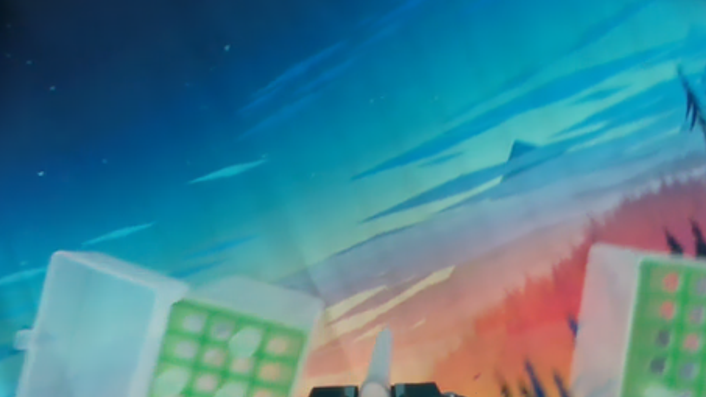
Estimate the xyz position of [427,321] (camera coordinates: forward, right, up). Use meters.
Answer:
(0.558, 0.060, -0.098)

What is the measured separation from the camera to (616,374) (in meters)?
0.428

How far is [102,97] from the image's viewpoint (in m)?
0.571

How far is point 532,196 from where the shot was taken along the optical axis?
550mm

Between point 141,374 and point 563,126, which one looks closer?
point 141,374

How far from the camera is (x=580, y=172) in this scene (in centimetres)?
54.7

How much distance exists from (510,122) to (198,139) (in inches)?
9.73

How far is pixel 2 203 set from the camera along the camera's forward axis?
577mm

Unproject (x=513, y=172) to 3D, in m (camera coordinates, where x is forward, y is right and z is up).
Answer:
(0.551, 0.127, 0.021)

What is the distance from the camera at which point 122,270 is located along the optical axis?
22.36 inches

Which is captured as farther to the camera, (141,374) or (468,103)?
(468,103)

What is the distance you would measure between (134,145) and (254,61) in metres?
0.117

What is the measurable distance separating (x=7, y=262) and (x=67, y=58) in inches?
6.71

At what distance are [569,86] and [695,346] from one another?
0.732ft

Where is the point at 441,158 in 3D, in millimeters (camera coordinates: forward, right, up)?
(554, 70, 32)

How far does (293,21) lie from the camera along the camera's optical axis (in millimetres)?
559

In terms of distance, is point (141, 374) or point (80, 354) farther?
point (80, 354)

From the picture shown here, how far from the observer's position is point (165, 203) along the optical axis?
570 mm

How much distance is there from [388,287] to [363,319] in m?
0.033

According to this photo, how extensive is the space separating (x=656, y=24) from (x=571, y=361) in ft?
0.893

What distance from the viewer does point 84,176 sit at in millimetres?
573
